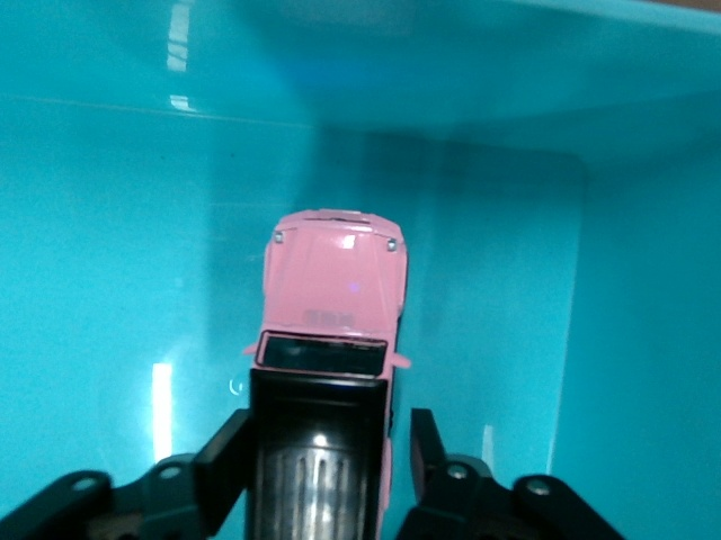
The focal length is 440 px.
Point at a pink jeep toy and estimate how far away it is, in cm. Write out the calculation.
Location: (336, 263)
Edge pixels: (251, 375), (392, 375)
Apparent size = 392 - 251 = 141 px
True size ~ 4.2 cm
Distance = focal length * true size / apparent size = 440 * 4.2 / 141 = 13.1 cm
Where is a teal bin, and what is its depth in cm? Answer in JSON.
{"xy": [536, 137], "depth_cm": 18.0}
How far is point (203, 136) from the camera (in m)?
0.18
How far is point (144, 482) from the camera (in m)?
0.11
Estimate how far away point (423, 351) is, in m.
0.20
